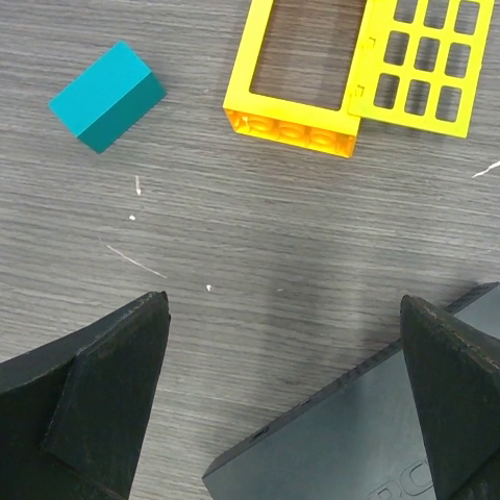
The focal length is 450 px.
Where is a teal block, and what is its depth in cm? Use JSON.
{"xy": [117, 91], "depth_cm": 22.0}
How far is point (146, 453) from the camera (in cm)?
22.0
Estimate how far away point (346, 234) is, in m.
0.229
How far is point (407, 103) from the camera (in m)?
0.235
